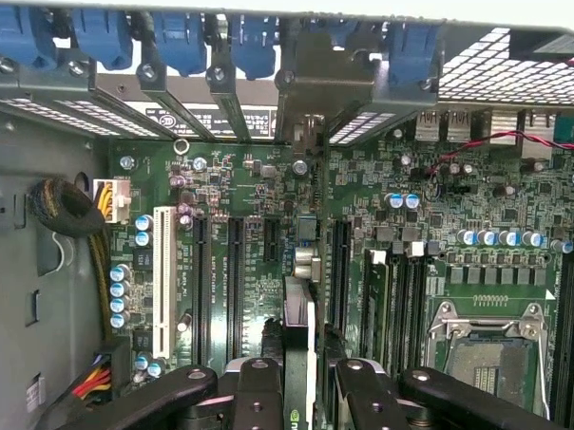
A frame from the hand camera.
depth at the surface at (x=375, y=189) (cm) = 22.3
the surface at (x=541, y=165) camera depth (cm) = 21.5
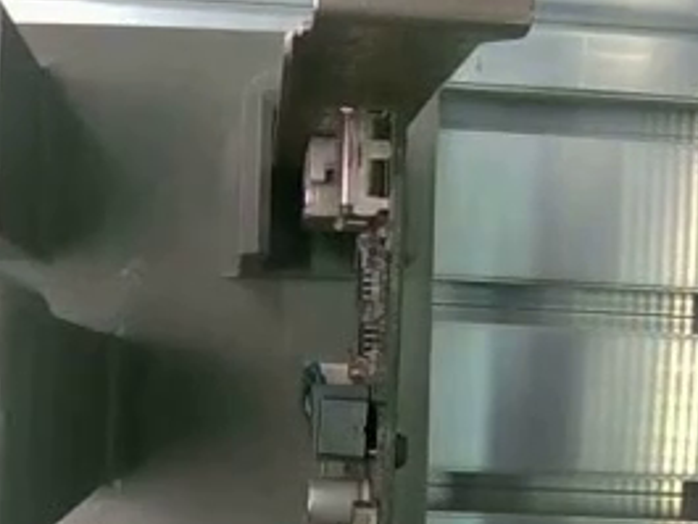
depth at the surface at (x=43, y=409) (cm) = 7.6
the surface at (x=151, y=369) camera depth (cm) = 20.4
